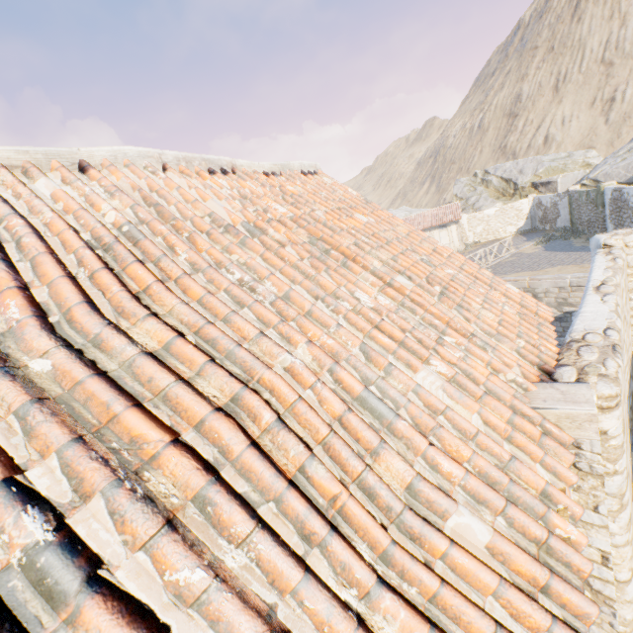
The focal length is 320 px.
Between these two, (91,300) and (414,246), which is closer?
(91,300)

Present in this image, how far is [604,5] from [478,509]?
84.1 metres

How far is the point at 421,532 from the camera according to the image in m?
1.33

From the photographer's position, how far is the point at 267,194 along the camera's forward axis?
373 centimetres

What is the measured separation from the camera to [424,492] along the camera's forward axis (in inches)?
58.3

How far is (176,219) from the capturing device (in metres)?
2.50

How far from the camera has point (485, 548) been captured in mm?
1416

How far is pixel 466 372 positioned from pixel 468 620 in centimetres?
155

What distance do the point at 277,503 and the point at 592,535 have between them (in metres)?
3.57

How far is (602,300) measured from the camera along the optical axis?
4.34 meters

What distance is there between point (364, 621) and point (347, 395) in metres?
0.95

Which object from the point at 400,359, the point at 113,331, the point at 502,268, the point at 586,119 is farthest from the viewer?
the point at 586,119

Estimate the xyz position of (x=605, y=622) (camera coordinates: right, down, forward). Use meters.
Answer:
(2.96, 3.14, 3.24)

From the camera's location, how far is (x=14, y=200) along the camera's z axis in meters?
2.02

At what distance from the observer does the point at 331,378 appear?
6.11 ft

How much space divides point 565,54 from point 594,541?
7840 centimetres

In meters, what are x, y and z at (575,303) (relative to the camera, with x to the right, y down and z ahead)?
(11.82, -0.61, 14.46)

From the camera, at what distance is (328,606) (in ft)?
3.34

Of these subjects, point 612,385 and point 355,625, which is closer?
point 355,625

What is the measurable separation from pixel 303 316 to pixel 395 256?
6.34 ft

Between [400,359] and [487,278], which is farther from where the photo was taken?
[487,278]

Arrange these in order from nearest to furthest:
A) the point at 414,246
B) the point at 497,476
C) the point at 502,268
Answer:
the point at 497,476 → the point at 414,246 → the point at 502,268

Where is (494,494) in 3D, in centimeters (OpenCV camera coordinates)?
(90, 90, 160)
